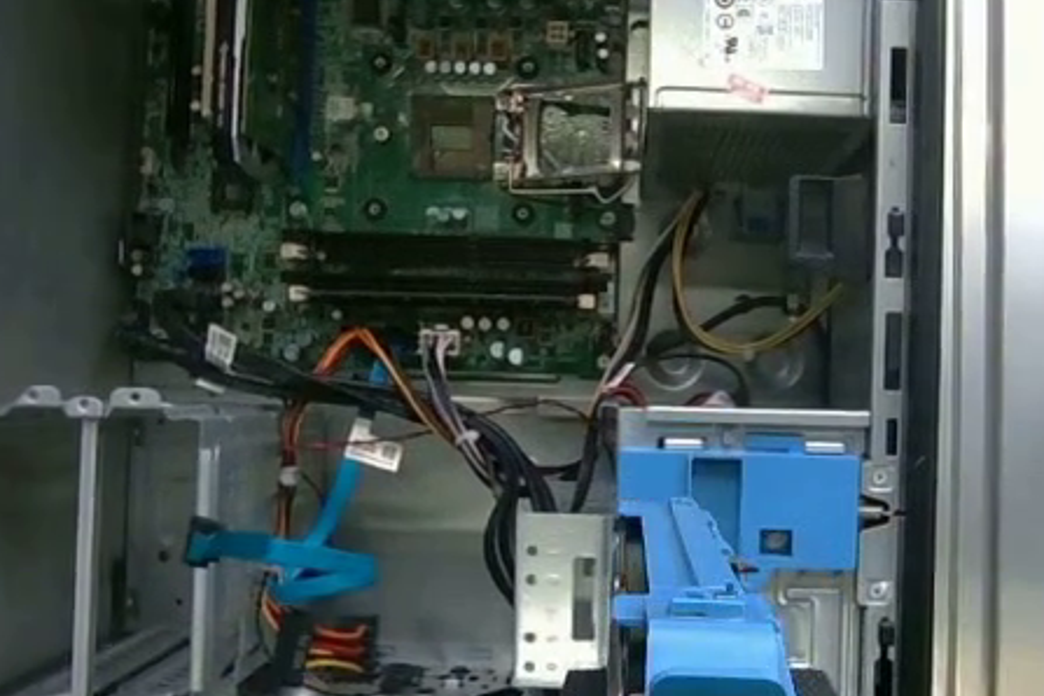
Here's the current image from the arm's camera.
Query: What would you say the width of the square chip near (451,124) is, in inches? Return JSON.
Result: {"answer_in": 1.6}
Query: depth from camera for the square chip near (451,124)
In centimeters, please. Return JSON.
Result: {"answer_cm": 46.5}
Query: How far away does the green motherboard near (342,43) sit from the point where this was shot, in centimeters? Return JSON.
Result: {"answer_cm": 46.8}
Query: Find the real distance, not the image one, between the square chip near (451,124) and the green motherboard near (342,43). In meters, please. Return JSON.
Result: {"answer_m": 0.071}
